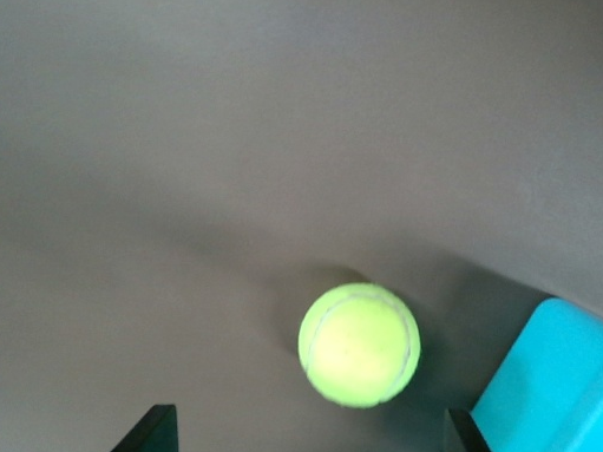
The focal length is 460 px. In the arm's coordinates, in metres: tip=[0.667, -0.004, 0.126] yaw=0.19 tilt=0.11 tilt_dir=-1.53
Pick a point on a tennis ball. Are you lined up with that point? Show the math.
Tennis ball: at (359, 341)
Where the gripper would land: (324, 340)
Gap right in the image ≈ 0.017 m
Gap up in the image ≈ 0.000 m
Image right, in the arm's axes = (cos(yaw), sin(yaw)) = (cos(0.19), sin(0.19)) = (0.982, 0.189)
Image up, in the arm's axes = (-sin(yaw), cos(yaw)) = (-0.189, 0.982)
Move = gap right × image right + gap up × image up = 0.017 × (0.982, 0.189) + 0.000 × (-0.189, 0.982) = (0.017, 0.003) m
Goal = tip + move = (0.667, -0.004) + (0.017, 0.003) = (0.684, -0.001) m
Length of the move = √(0.017² + 0.003²) = 0.017 m
Lined up (within 0.02 m)? 0.017 < 0.02, so yes
